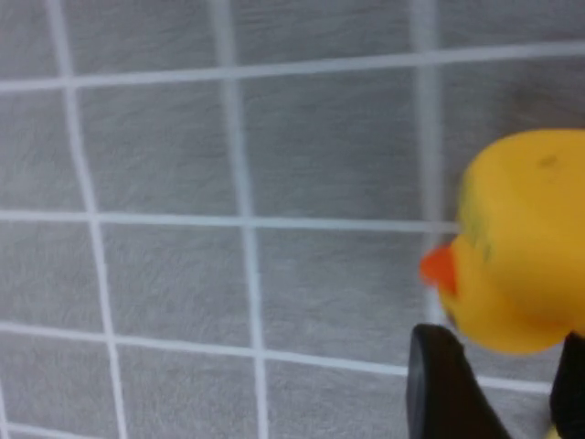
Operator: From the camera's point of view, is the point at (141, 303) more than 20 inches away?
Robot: No.
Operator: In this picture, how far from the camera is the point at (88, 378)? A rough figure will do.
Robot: 8 inches.
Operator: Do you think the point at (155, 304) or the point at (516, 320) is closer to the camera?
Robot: The point at (516, 320).
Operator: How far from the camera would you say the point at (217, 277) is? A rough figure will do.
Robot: 7 inches.
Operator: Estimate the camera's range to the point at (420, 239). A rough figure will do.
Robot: 6 inches.
